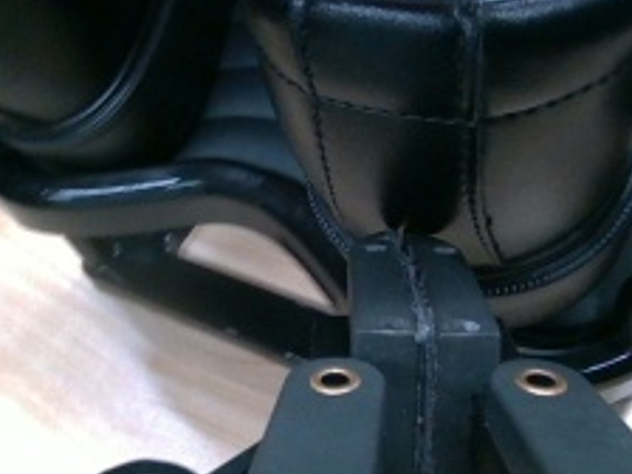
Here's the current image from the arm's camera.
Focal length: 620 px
Question: What's the distance to the black shoe at pixel (x=489, y=94) from the camera position? Answer in cm. Number only.
Answer: 7.6

Question: Find the real distance, not the image one, between the spot at (x=43, y=294) and the black shoe at pixel (x=489, y=94). Answer in cm. Number only.
Answer: 31.6

Question: How far apart, point to point, are the spot at (x=548, y=289) and the spot at (x=593, y=139)? Answer in cm. Number only.
Answer: 4.6

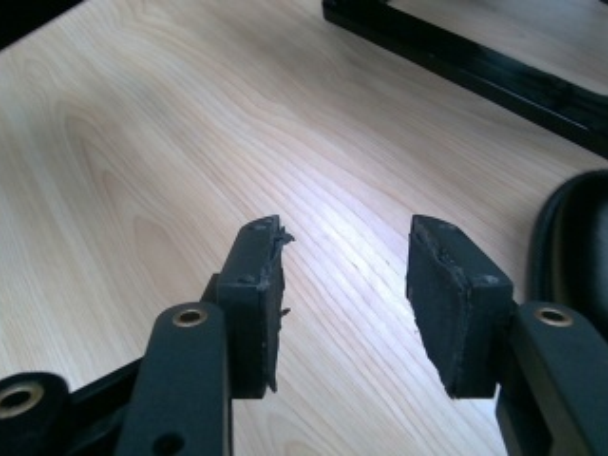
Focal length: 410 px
Question: What's the distance to the spot at (x=409, y=118) from the camera position? Answer in cm. Number only.
Answer: 27.0

Question: Find the real distance, not the image one, between the spot at (x=90, y=369) and the spot at (x=344, y=225). Answer in cm. Number only.
Answer: 16.3

Question: How far apart, point to point, are the spot at (x=251, y=65) and the spot at (x=33, y=99)? Answer in cm. Number only.
Answer: 21.1

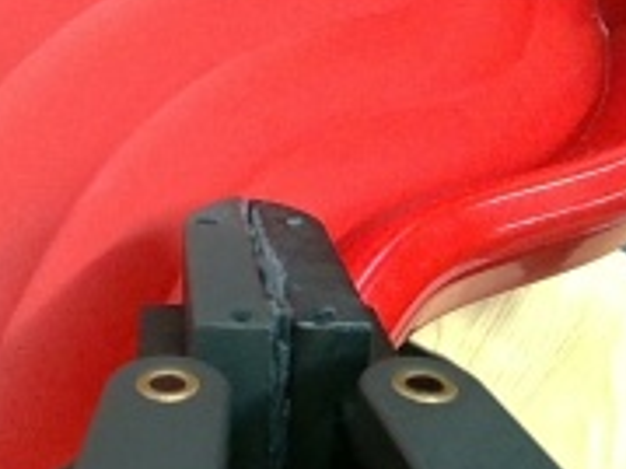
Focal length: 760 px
Question: What's the distance to the spot at (x=529, y=299) from the camera position? Answer in cm. Number only.
Answer: 55.7

Question: Find the real distance, not the image one, between the spot at (x=82, y=215) and the spot at (x=529, y=299). Answer in cm. Number only.
Answer: 48.4

Question: How far apart, point to point, are the spot at (x=536, y=414) and the spot at (x=15, y=414)? Answer in cm. Number only.
Answer: 45.1

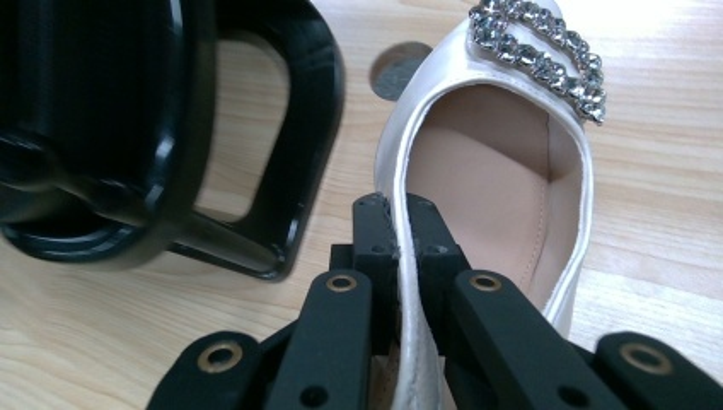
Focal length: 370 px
Question: What's the distance to the black rack at pixel (x=171, y=128) from the camera position? Answer in cm. Number only.
Answer: 12.9

Question: Find the real distance, not the image one, between the white shoe at pixel (x=502, y=161) and the shiny buckle at pixel (x=537, y=52). Answer in cm. Number only.
Answer: 5.3

Question: How far apart, point to point, are the spot at (x=104, y=53) and the black rack at pixel (x=171, y=128)? Answer in cm. Number only.
Answer: 3.1

